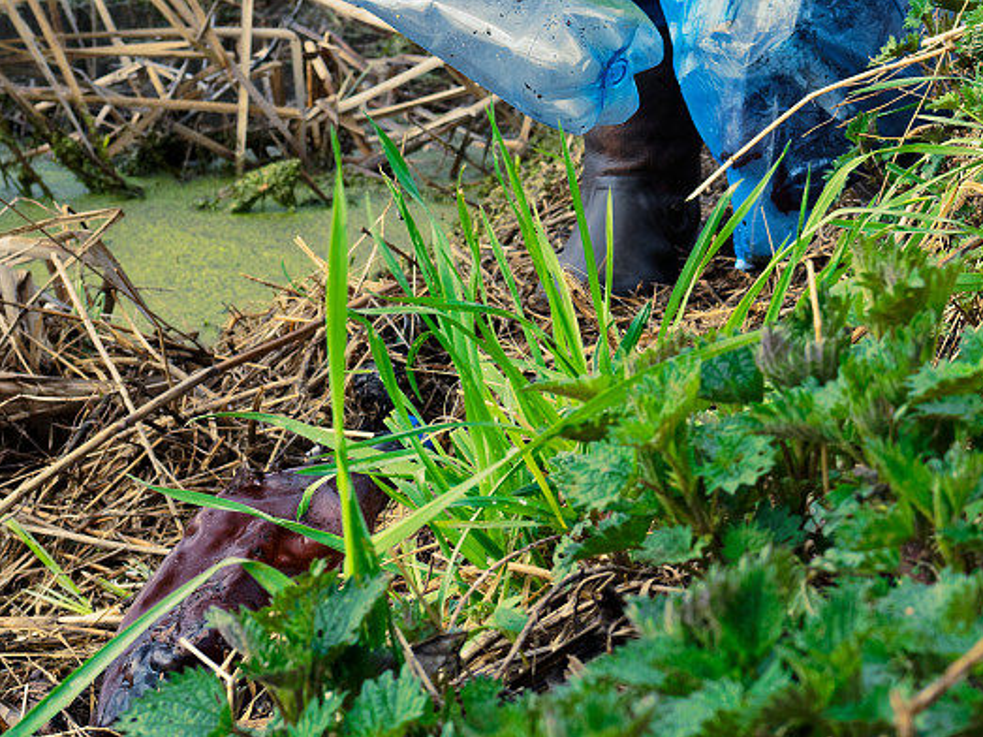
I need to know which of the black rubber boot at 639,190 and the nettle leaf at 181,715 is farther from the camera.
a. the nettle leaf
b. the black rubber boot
b.
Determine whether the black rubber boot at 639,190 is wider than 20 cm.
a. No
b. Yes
a.
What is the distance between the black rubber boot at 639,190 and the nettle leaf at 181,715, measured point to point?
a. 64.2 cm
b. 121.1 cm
a.
